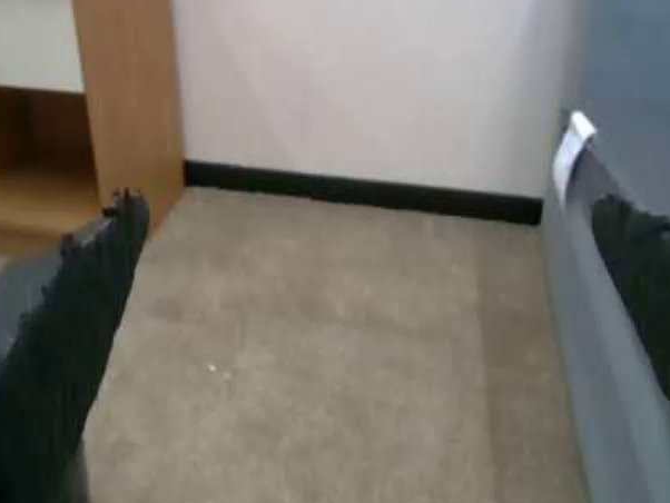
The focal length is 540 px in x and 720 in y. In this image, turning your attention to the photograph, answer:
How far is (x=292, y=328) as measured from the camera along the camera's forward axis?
3.085 ft

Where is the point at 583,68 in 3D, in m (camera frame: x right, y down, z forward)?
(0.424, -0.235, 0.916)

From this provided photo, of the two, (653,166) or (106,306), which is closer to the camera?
(106,306)

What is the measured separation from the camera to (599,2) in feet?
2.90

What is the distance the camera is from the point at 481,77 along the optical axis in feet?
3.61

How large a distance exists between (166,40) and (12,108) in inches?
15.47

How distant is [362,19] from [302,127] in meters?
0.23

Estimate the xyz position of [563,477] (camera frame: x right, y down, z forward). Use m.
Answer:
(0.304, 0.226, 0.735)

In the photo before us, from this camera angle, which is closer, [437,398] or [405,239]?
[437,398]

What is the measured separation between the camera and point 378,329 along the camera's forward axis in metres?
0.94

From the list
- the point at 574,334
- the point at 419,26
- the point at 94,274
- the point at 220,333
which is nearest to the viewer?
the point at 94,274

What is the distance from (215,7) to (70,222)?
45.3 centimetres

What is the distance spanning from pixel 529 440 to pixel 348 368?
0.906ft

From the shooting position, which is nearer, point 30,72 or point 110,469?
point 110,469

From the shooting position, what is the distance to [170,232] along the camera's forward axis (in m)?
1.16

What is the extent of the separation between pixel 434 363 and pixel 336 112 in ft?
1.64

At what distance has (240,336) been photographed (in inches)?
36.36

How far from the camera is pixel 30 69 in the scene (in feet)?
2.96

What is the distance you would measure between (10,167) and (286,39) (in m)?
0.66

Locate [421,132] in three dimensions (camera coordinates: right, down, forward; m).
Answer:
(0.185, -0.192, 1.165)

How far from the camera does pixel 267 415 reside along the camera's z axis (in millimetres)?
801

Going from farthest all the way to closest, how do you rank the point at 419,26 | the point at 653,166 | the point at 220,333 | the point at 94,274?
1. the point at 419,26
2. the point at 220,333
3. the point at 653,166
4. the point at 94,274

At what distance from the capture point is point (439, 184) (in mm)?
1200
